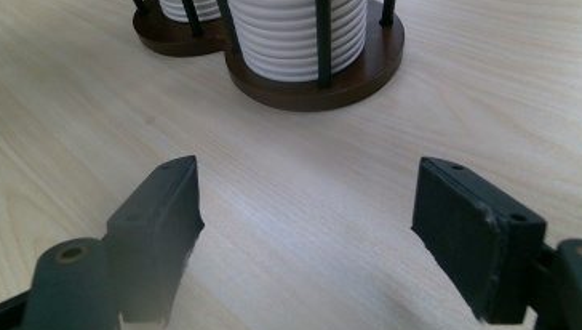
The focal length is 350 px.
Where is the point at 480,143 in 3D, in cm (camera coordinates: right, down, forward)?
(8.7, -1.0, 16.2)

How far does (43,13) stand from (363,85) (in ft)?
1.00

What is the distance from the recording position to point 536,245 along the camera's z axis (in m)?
0.07

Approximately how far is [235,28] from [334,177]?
0.336ft

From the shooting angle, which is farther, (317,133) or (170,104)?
(170,104)

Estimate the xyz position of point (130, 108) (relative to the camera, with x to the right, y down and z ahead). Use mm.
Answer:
(-98, -35, 207)

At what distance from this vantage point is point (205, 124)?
0.627 feet

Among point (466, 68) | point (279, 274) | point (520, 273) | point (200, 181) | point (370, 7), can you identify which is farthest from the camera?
point (370, 7)

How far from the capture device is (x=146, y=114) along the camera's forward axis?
0.663 ft

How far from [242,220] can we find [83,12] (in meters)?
0.27

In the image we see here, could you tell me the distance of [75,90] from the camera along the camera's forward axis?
0.23 m

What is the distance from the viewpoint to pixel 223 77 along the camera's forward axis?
213 mm

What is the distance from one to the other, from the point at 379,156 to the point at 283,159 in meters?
0.04

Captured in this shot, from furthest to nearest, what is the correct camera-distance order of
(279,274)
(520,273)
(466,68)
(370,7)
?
(370,7) > (466,68) > (279,274) > (520,273)

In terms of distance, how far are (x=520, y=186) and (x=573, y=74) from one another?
0.261 ft

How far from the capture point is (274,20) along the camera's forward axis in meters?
0.16

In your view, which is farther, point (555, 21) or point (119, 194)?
point (555, 21)

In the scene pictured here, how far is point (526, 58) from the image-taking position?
0.19 meters

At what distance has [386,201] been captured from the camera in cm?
15.1

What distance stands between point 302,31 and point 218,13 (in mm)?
99

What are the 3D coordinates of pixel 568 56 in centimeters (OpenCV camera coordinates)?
(14.7, -5.7, 18.8)

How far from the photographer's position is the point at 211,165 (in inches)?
6.82

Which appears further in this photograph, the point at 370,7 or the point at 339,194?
the point at 370,7
